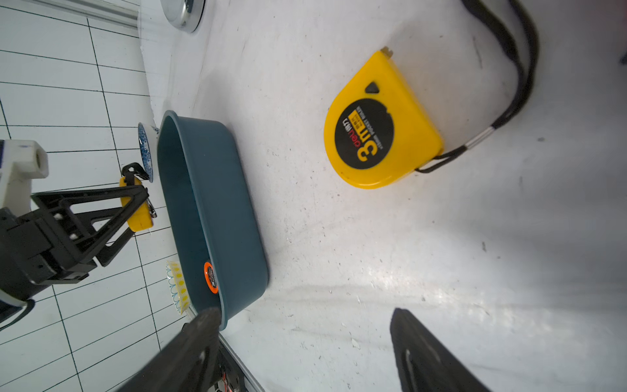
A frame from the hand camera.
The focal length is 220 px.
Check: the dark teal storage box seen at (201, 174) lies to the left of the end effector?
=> yes
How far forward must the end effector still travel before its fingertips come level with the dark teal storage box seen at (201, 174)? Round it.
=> Ignoring sideways offset, the dark teal storage box seen at (201, 174) is ahead of the fingertips along the gripper's axis by 15 cm.
